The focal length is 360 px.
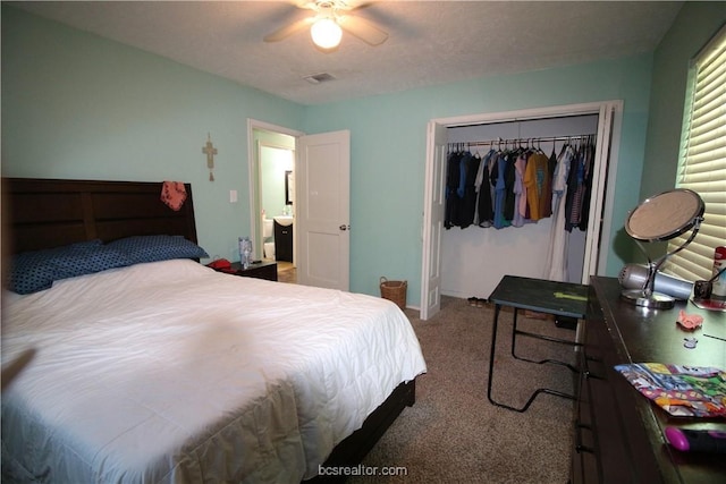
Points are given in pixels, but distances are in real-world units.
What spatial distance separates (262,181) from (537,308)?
16.5 ft

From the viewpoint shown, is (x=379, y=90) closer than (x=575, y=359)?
No

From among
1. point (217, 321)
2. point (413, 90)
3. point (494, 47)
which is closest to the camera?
point (217, 321)

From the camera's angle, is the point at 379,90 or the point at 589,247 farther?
the point at 379,90

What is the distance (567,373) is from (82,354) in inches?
110

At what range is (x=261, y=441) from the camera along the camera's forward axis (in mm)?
1107

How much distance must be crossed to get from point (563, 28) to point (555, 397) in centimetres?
231

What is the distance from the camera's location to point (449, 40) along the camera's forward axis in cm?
245

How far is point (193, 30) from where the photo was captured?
2.36m

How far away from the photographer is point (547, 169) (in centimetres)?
349

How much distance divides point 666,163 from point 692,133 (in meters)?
0.39

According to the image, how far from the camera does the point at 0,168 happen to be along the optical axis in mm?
375

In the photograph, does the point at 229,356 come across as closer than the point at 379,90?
Yes

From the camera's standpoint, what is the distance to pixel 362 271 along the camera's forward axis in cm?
416

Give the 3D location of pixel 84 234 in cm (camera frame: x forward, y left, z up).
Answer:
(238, 185, 5)

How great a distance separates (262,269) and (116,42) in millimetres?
2017

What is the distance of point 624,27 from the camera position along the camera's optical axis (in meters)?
2.25

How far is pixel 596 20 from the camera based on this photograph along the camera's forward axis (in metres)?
2.17

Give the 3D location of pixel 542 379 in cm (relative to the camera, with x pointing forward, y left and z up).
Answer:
(244, -122, -93)

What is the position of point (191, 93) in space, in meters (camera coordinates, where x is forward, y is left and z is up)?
(3.01, 1.44, 1.24)

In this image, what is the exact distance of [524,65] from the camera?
2881 mm

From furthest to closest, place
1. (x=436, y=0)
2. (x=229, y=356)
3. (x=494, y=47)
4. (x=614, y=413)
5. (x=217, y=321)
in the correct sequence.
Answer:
(x=494, y=47), (x=436, y=0), (x=217, y=321), (x=229, y=356), (x=614, y=413)

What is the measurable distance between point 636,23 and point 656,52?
513 mm
